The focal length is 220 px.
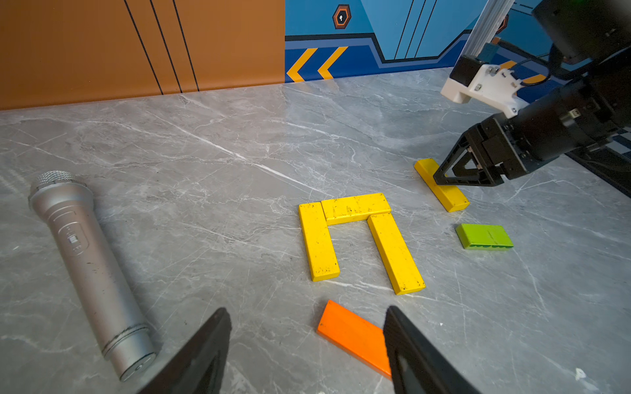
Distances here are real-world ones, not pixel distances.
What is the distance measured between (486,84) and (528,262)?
0.706 ft

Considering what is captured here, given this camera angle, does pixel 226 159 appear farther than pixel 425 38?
No

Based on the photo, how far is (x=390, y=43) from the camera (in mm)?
594

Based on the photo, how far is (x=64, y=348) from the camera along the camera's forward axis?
190mm

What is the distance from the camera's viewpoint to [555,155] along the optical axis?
0.738ft

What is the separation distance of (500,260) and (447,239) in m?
0.065

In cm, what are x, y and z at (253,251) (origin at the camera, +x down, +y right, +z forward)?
(6.4, -6.5, 25.8)

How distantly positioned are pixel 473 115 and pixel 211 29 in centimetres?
58.5

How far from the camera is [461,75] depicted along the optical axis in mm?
275

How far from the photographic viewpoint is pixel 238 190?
1.023 ft

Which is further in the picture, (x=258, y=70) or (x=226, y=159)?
(x=258, y=70)

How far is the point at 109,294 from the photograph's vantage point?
191 millimetres

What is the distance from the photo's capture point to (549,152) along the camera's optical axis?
0.225 meters

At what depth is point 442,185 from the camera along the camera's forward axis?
332 mm

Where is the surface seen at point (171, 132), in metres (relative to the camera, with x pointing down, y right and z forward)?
(-0.096, -0.233, 0.376)

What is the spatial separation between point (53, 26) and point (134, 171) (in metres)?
0.282

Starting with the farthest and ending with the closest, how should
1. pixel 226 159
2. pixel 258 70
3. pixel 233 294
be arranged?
pixel 258 70 > pixel 226 159 > pixel 233 294

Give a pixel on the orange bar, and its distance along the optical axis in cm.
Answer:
(348, 334), 20.2 cm
